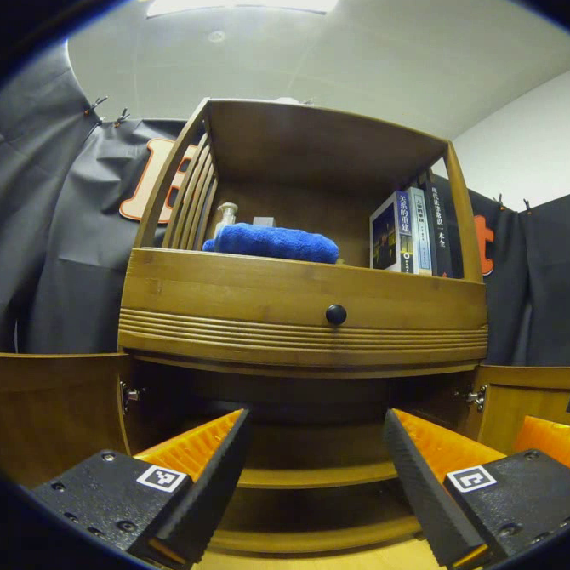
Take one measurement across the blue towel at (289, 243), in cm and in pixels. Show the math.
Real size ≈ 17.4 cm
Endpoints: (216, 236), (338, 248)
Apparent size = √((338 − 216)² + (248 − 236)²) = 123 px
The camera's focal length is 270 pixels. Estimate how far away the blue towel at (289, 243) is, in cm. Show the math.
Distance = focal length × real size / apparent size = 270 × 17.4 / 123 = 38.2 cm
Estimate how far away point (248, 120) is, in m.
0.496
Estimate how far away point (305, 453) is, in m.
0.415
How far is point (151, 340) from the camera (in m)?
0.270
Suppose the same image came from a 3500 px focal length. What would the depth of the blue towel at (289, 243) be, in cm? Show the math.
Distance = focal length × real size / apparent size = 3500 × 17.4 / 123 = 495.1 cm
